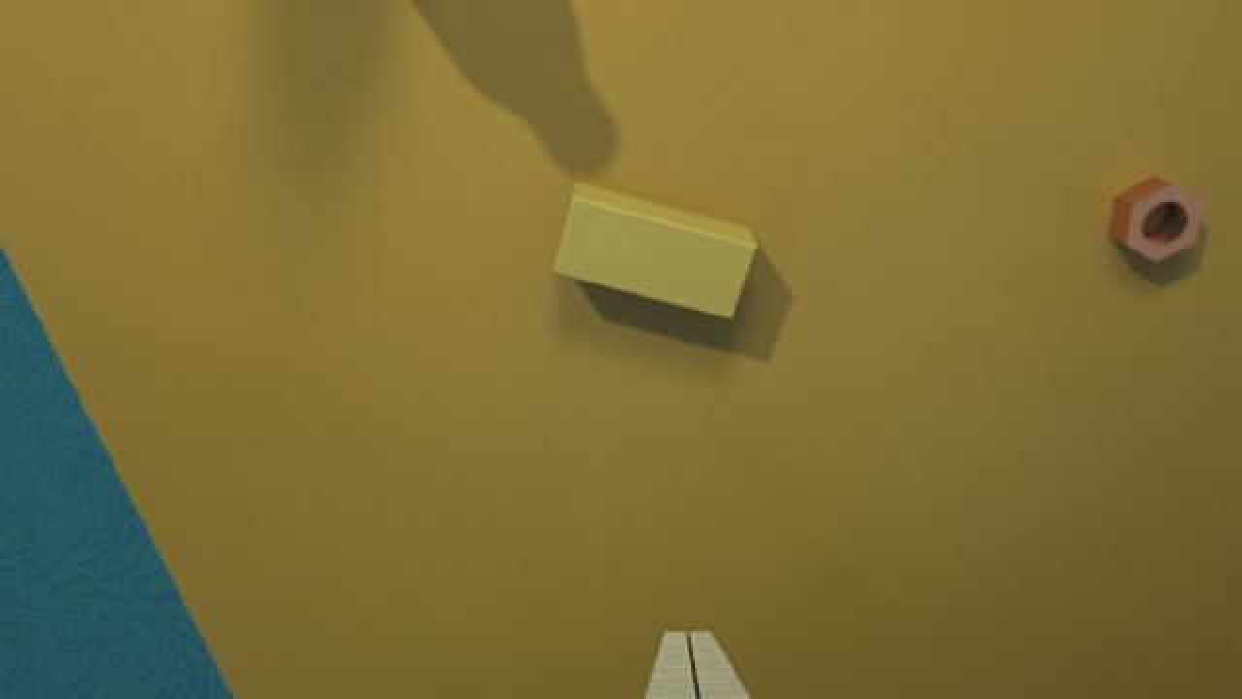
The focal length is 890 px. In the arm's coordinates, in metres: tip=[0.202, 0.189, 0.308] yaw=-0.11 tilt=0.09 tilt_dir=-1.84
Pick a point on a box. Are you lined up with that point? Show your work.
Box: pixel (654, 251)
Going straight down, the gripper lands at: (645, 232)
Offset right in the picture: about 0.005 m
Offset up in the picture: about -0.009 m
Picture right, in the arm's axes = (cos(yaw), sin(yaw)) = (cos(-0.11), sin(-0.11)) = (0.994, -0.110)
Picture up, in the arm's axes = (-sin(yaw), cos(yaw)) = (0.110, 0.994)
Move = offset right * picture right + offset up * picture up = 0.005 * (0.994, -0.110) + (-0.009) * (0.110, 0.994) = (0.004, -0.009) m
Target = tip + move = (0.202, 0.189) + (0.004, -0.009) = (0.206, 0.180) m
Length of the move = sqrt(0.004^2 + (-0.009)^2) = 0.010 m
Lined up (within 0.02 m)? 0.010 < 0.02, so yes
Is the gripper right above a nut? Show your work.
Nut: pixel (1173, 226)
Going straight down, the gripper lands at: (645, 232)
Offset right in the picture: about 0.247 m
Offset up in the picture: about 0.000 m
Picture right, in the arm's axes = (cos(yaw), sin(yaw)) = (cos(-0.11), sin(-0.11)) = (0.994, -0.110)
Picture up, in the arm's axes = (-sin(yaw), cos(yaw)) = (0.110, 0.994)
Move = offset right * picture right + offset up * picture up = 0.247 * (0.994, -0.110) + 0.000 * (0.110, 0.994) = (0.246, -0.027) m
Target = tip + move = (0.202, 0.189) + (0.246, -0.027) = (0.448, 0.162) m
Length of the move = sqrt(0.246^2 + (-0.027)^2) = 0.247 m
Lined up (within 0.02 m)? 0.247 >= 0.02, so no
